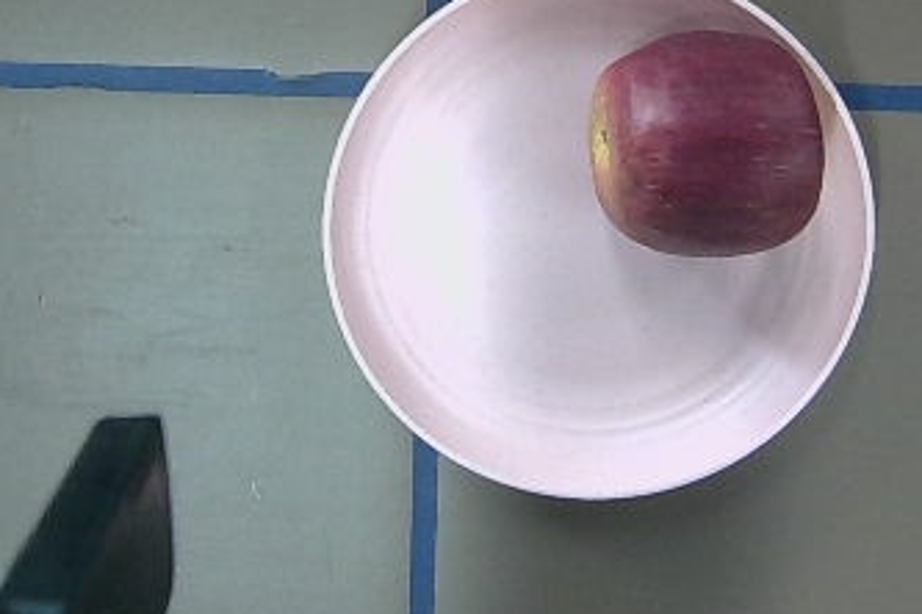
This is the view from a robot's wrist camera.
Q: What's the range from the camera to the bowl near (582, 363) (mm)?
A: 493
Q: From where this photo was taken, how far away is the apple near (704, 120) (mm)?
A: 406
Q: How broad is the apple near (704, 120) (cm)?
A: 7.5
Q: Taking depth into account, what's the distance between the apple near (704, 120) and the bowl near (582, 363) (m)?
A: 0.130
